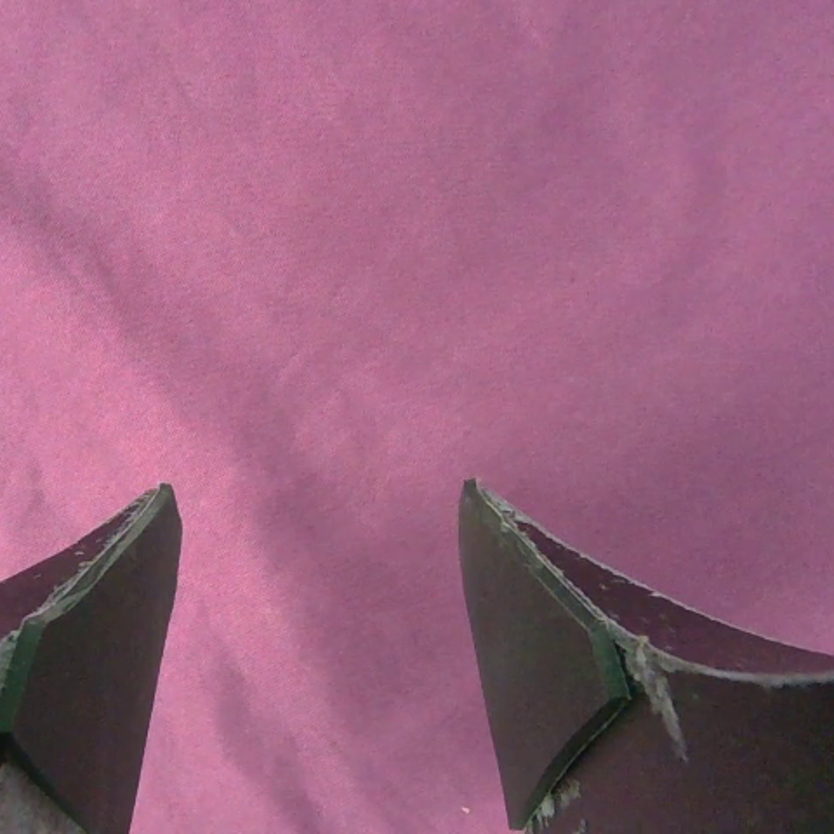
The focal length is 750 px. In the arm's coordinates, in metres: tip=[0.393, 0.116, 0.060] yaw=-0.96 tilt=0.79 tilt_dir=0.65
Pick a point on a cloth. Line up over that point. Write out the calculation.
Cloth: pixel (310, 259)
Going straight down, the gripper lands at: (325, 464)
Error right in the image ~ -0.004 m
Error up in the image ~ 0.053 m
Image right, in the arm's axes = (cos(yaw), sin(yaw)) = (cos(-0.96), sin(-0.96)) = (0.574, -0.819)
Image up, in the arm's axes = (-sin(yaw), cos(yaw)) = (0.819, 0.574)
Move = error right * image right + error up * image up = -0.004 * (0.574, -0.819) + 0.053 * (0.819, 0.574) = (0.041, 0.034) m
Target = tip + move = (0.393, 0.116) + (0.041, 0.034) = (0.434, 0.150) m
Length of the move = sqrt(0.041**2 + 0.034**2) = 0.053 m
Lined up already (within 0.02 m)? 0.053 >= 0.02, so no
